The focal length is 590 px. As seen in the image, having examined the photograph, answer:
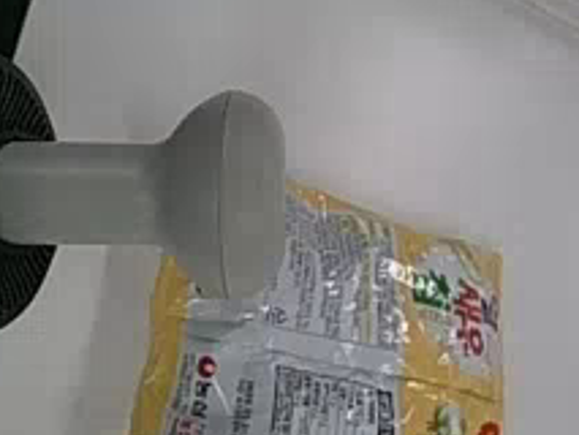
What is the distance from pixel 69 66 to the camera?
322 millimetres

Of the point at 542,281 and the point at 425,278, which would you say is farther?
the point at 542,281

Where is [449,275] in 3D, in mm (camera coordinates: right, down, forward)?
(92, 34, 355)

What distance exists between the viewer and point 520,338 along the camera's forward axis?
1.506ft

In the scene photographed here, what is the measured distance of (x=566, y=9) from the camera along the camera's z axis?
534 millimetres

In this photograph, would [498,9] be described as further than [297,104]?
Yes

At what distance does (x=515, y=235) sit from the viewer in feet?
1.566

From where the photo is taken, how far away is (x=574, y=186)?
526 millimetres

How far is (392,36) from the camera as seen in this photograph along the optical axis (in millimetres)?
452

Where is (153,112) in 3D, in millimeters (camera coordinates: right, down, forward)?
(-81, -62, 344)

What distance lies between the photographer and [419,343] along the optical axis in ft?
1.065

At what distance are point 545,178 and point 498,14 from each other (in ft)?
0.481

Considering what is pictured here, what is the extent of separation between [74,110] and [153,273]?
102 millimetres

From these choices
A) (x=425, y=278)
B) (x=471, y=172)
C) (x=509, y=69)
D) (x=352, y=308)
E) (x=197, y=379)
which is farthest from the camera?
(x=509, y=69)

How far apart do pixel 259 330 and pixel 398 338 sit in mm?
78

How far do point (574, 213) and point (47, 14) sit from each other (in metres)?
0.440

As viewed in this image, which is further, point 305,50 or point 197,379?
point 305,50

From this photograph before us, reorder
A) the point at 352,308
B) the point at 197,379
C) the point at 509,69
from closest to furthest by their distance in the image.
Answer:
the point at 197,379
the point at 352,308
the point at 509,69

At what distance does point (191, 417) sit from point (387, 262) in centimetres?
13.3

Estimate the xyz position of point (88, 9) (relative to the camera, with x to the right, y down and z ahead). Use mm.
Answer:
(-119, -123, 334)

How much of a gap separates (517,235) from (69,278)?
34.2cm

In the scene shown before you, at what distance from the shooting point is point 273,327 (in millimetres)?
292

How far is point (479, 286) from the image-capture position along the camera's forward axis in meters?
0.372
